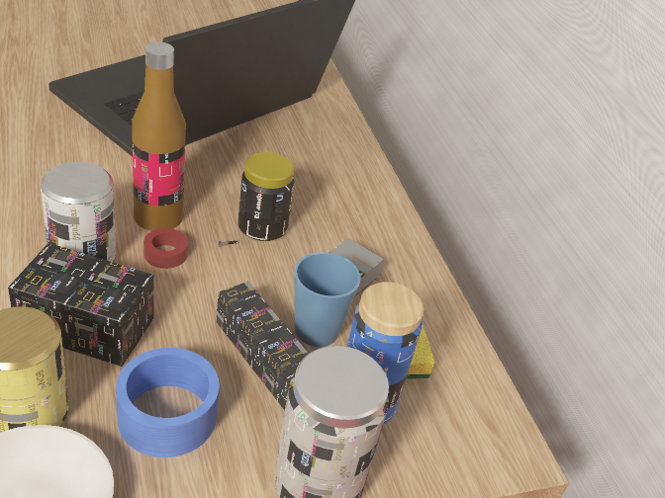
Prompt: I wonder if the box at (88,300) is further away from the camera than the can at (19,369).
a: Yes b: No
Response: a

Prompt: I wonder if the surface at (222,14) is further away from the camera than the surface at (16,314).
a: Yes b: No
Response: a

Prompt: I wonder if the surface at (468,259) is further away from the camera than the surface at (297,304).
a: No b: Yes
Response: b

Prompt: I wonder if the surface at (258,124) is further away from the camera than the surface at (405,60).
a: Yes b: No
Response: b

